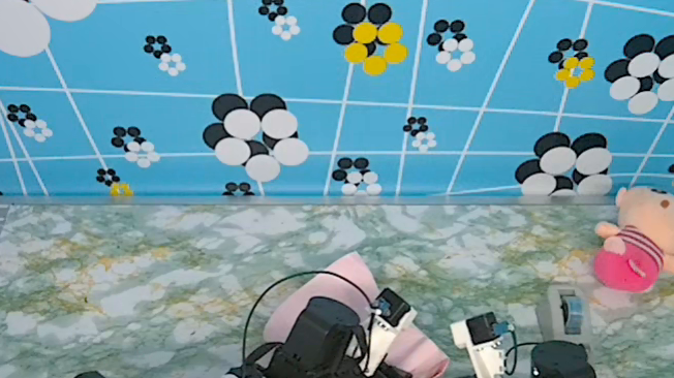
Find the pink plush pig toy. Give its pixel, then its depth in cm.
(652, 232), 109.5 cm
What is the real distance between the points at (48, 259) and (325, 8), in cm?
55.2
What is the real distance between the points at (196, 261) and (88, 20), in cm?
37.2
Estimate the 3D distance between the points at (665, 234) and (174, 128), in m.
0.74
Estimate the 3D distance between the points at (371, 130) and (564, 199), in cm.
35.5
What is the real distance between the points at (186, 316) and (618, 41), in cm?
71.0
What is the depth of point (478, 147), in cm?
119.0
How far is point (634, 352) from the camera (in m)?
1.04
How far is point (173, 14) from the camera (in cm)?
102.0
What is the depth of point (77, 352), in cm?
105.0
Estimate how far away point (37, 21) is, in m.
1.02
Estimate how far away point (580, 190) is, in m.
1.26
